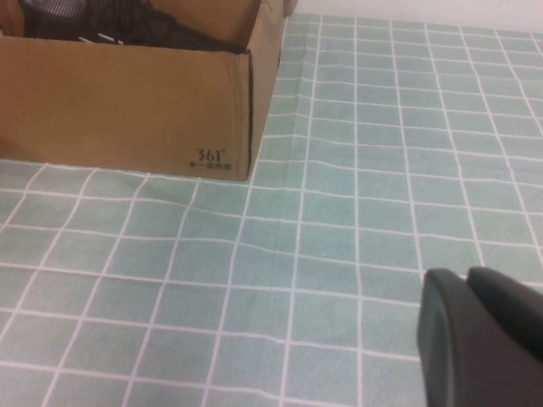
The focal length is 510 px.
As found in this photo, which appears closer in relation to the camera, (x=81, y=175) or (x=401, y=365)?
(x=401, y=365)

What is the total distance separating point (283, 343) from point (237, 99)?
0.181 m

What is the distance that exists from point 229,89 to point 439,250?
202mm

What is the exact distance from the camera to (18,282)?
14.35 inches

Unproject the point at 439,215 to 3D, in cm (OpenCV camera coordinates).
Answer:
(14.1, 0.1, 43.0)

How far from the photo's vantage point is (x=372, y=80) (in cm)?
58.3

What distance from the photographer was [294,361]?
0.328 meters

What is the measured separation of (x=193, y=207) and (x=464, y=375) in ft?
1.213

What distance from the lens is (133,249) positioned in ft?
1.291

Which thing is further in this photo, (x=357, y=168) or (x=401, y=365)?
(x=357, y=168)

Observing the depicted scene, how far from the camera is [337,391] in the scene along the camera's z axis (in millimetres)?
316

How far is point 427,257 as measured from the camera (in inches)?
15.60

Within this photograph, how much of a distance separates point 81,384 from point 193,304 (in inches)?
3.36

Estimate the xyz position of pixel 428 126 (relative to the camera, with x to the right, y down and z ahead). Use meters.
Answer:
(0.159, -0.088, 0.520)

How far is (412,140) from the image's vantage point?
505 mm

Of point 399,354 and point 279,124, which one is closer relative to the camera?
point 399,354

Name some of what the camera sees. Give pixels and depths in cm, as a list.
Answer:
- box (128,102): 40.2 cm

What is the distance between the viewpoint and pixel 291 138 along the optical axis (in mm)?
508
